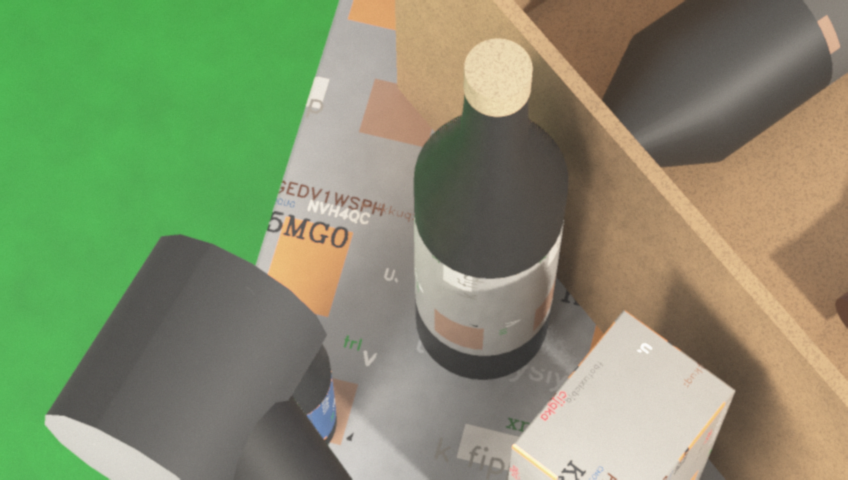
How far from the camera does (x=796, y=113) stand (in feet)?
4.085

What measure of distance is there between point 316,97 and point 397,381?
0.186 meters

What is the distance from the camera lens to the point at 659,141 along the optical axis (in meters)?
1.170

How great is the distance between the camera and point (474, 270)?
1036mm

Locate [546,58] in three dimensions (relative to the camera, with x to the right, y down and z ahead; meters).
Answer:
(0.059, -0.088, 1.014)

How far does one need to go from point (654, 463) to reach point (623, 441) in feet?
0.058

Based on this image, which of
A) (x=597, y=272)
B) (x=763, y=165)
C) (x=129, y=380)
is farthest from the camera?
(x=763, y=165)

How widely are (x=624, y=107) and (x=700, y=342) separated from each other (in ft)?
0.556

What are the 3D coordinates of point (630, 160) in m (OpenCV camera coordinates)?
(0.098, -0.038, 0.995)

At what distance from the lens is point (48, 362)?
212.3cm

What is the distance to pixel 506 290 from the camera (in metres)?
1.061

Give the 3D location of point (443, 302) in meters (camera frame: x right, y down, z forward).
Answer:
(0.010, 0.033, 1.094)

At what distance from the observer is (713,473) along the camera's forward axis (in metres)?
1.160

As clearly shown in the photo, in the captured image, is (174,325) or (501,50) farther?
(501,50)

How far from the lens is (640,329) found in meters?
1.001

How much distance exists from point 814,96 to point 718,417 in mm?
314

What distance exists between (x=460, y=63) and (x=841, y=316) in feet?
0.846

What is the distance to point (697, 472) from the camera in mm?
1089

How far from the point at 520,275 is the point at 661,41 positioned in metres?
0.197

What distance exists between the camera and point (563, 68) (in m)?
1.012

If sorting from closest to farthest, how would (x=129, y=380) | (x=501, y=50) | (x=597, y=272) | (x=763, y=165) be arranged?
(x=129, y=380) → (x=501, y=50) → (x=597, y=272) → (x=763, y=165)

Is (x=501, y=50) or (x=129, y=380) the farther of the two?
(x=501, y=50)

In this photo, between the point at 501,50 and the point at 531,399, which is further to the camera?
the point at 531,399
